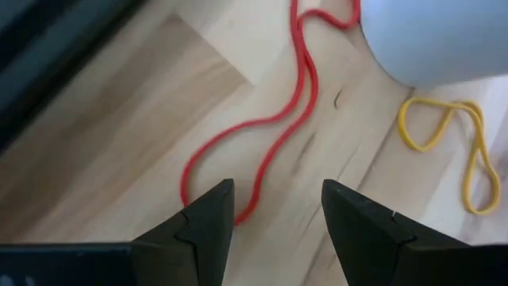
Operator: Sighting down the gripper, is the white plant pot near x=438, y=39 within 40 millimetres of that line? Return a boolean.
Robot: False
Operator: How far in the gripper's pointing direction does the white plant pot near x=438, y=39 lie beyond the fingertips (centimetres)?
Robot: 2.6
